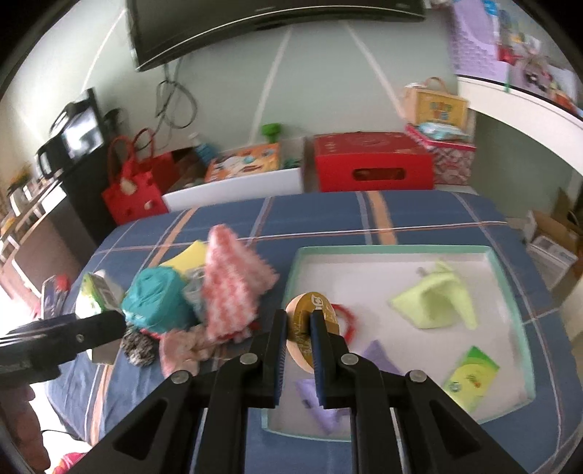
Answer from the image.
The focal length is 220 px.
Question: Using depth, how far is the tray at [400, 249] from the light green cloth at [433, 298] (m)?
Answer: 0.094 m

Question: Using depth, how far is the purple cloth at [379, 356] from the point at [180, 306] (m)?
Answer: 0.227 m

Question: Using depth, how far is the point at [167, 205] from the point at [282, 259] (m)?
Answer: 0.467 m

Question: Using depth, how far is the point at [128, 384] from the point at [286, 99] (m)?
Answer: 0.849 m

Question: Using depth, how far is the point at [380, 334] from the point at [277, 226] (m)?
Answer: 0.261 m

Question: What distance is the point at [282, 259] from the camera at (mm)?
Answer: 342 mm

